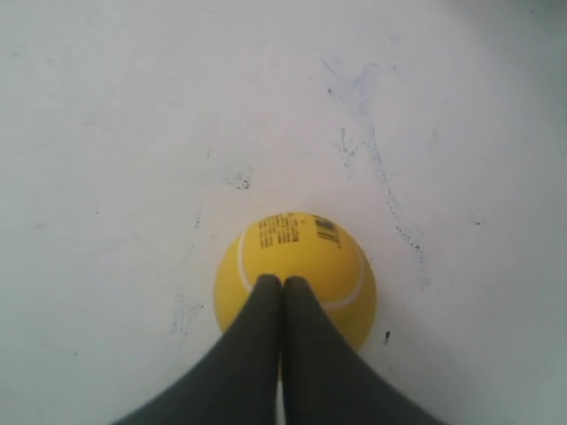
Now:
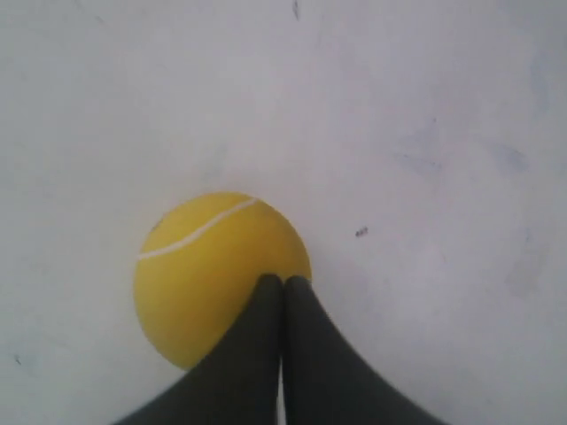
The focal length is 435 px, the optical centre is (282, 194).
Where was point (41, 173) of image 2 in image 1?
[536, 307]
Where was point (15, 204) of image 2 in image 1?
[517, 326]
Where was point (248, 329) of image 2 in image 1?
on the gripper
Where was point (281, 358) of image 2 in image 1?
on the gripper
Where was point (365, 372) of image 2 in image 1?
on the gripper
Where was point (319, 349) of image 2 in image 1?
on the gripper
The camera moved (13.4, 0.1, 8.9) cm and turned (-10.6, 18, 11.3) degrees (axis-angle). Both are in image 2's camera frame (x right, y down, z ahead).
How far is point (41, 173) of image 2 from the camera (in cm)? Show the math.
In image 1: (536, 307)
Lens distortion: small
Corrected for the turn = (536, 307) rotated by (10.6, -18, -11.3) degrees = (381, 184)
Shift in x = 381 - 41 = 340 px
Pixels from centre = 381 - 282 = 99 px
Depth = (focal length * move right - pixels from centre * move ahead) / shift = (435 * 13.4 - 99 * 8.9) / 340 = (5829 - 881.1) / 340 = 4947.9 / 340 = 14.6 cm
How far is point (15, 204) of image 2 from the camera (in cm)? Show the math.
In image 1: (517, 326)
Lens distortion: small
Corrected for the turn = (517, 326) rotated by (10.6, -18, -11.3) degrees = (369, 203)
Shift in x = 369 - 15 = 354 px
Pixels from centre = 369 - 282 = 87 px
Depth = (focal length * move right - pixels from centre * move ahead) / shift = (435 * 13.4 - 87 * 8.9) / 354 = (5829 - 774.3) / 354 = 5054.7 / 354 = 14.3 cm
